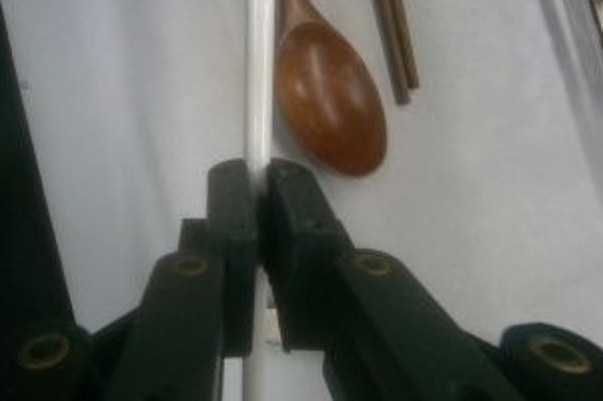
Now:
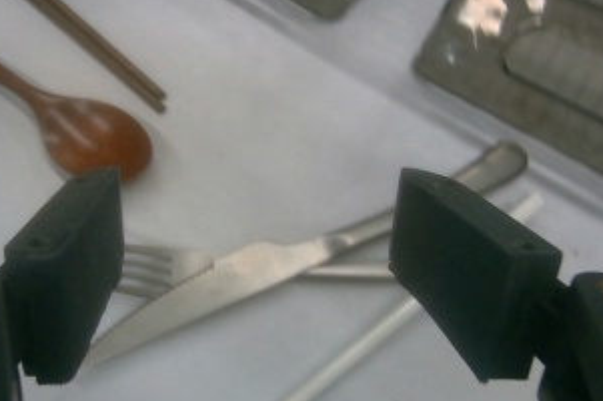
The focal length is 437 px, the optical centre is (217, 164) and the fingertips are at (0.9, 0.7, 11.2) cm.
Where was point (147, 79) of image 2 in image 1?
[411, 55]
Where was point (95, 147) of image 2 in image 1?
[338, 125]
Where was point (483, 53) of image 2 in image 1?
out of view
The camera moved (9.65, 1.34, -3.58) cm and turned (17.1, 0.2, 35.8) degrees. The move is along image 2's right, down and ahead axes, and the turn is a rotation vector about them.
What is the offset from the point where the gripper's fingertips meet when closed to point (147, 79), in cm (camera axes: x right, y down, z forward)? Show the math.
Match in image 1: (411, 55)
Lens distortion: small
Without the rotation = (411, 55) rotated by (-17.1, -0.2, -35.8) degrees = (341, 94)
Shift in x = 341 - 147 = 194 px
Pixels from centre = 341 - 217 = 124 px
Depth = (focal length * move right - pixels from centre * move ahead) / shift = (437 * 9.65 - 124 * (-3.58)) / 194 = (4217.05 - (-443.92)) / 194 = 4660.97 / 194 = 24.0 cm
Right of the camera = (x - centre x) * depth / focal length = (147 - 217) * 24.0 / 437 = -3.8 cm
Down from the camera = (y - centre y) * depth / focal length = (79 - 164) * 24.0 / 437 = -4.7 cm
Offset = (right, down, depth) - fingertips = (-3.8, -4.7, 24.0) - (0.9, 0.7, 11.2) = (-4.7, -5.4, 12.8) cm
Between the fingers? no
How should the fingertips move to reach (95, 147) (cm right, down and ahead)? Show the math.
Match in image 1: (338, 125)
Lens distortion: small
Without the rotation = (338, 125) rotated by (-17.1, -0.2, -35.8) degrees = (330, 185)
Shift in x = 330 - 95 = 235 px
Pixels from centre = 330 - 217 = 113 px
Depth = (focal length * move right - pixels from centre * move ahead) / shift = (437 * 9.65 - 113 * (-3.58)) / 235 = (4217.05 - (-404.54)) / 235 = 4621.59 / 235 = 19.7 cm
Right of the camera = (x - centre x) * depth / focal length = (95 - 217) * 19.7 / 437 = -5.5 cm
Down from the camera = (y - centre y) * depth / focal length = (147 - 164) * 19.7 / 437 = -0.8 cm
Offset = (right, down, depth) - fingertips = (-5.5, -0.8, 19.7) - (0.9, 0.7, 11.2) = (-6.4, -1.5, 8.5) cm
Between the fingers? no
